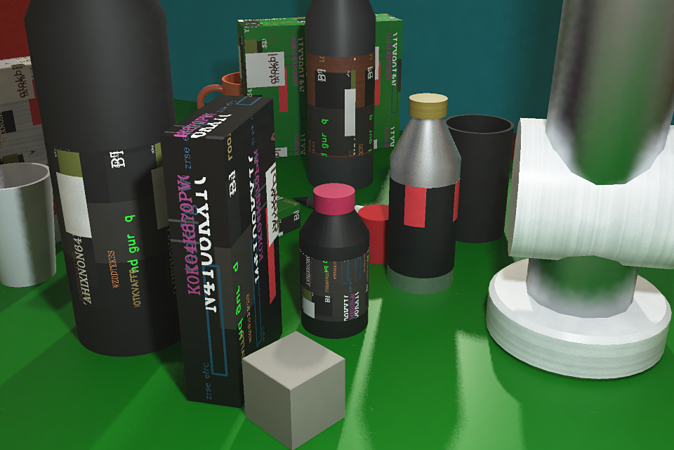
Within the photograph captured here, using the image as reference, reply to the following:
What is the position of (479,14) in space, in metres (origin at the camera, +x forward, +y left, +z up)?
(1.174, -0.228, 0.335)

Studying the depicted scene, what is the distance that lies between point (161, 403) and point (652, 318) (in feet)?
1.112

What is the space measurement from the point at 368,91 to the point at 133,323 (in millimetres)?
392

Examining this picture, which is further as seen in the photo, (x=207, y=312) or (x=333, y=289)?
(x=333, y=289)

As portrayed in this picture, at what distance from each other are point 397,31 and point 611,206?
512 millimetres

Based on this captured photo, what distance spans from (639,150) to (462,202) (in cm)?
25.1

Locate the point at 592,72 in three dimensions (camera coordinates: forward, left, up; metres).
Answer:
(0.427, -0.148, 0.088)

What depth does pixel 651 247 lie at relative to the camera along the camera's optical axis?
0.474 meters

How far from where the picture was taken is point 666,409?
1.557 ft

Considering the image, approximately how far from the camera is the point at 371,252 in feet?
2.167

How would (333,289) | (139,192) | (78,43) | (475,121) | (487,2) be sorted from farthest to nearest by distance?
(487,2) > (475,121) > (333,289) > (139,192) > (78,43)

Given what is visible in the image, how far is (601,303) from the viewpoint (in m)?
0.507

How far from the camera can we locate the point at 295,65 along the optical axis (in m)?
0.897

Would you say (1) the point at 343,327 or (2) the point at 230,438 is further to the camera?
(1) the point at 343,327

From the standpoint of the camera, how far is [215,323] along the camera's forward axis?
1.488 feet

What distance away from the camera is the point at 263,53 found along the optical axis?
2.892ft

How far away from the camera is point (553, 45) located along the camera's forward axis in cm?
114.0
